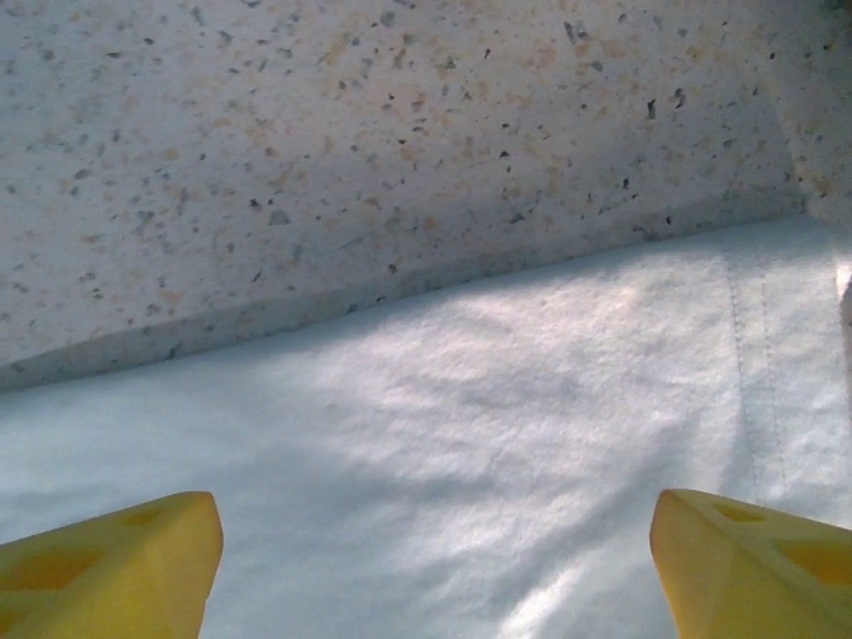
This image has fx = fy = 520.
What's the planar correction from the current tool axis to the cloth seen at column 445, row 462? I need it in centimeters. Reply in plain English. In the gripper's frame, pointing the fingers straight at the cloth seen at column 445, row 462 calls for a shift of 0.3 cm right and 2.1 cm down.
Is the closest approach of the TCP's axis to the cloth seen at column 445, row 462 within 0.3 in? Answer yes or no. No
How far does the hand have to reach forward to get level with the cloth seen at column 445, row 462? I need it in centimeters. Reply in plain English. The axial distance from the jaws to the cloth seen at column 445, row 462 is 3.8 cm.
